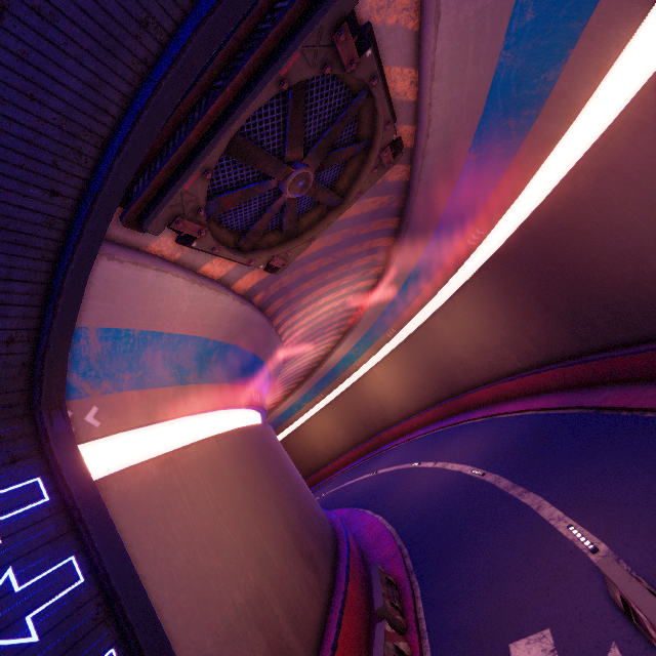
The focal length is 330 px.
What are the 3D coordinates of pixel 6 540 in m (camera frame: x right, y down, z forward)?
(-4.65, 3.08, 4.74)

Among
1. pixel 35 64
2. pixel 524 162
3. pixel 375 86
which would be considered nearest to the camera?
pixel 35 64

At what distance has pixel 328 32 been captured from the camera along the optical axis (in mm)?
5355

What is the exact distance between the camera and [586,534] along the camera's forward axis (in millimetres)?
8172

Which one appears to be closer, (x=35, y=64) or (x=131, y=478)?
(x=35, y=64)

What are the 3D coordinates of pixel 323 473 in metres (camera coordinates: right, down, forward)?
(-0.61, 19.33, 43.72)

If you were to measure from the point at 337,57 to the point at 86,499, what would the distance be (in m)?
8.86

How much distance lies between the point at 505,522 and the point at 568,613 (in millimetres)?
4109

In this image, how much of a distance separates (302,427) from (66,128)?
43756mm

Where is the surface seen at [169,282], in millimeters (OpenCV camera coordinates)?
(-3964, -1142, 8211)

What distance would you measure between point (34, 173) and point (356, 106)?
243 inches

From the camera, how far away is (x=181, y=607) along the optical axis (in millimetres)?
6484

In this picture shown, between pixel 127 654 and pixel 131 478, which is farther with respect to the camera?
pixel 131 478

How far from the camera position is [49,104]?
14.5 ft

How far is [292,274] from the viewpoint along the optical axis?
48.0ft

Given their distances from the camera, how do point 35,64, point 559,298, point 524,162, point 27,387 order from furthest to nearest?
point 559,298, point 524,162, point 27,387, point 35,64

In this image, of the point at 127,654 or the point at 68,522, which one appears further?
the point at 68,522

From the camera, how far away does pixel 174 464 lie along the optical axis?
850cm

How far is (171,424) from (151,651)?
5.48m

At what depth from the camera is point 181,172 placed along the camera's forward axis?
6.00 meters

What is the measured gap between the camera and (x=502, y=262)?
16.4m

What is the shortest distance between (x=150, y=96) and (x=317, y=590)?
12931 millimetres

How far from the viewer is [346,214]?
43.4 ft
